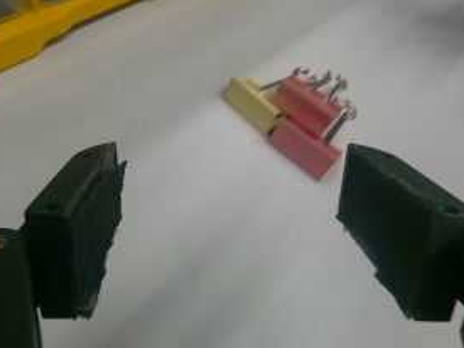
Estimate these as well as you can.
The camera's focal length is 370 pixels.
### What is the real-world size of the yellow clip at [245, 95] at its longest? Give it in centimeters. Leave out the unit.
4.3

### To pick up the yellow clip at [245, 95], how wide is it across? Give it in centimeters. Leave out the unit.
2.1

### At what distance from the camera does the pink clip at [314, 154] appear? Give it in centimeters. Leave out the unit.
22.8

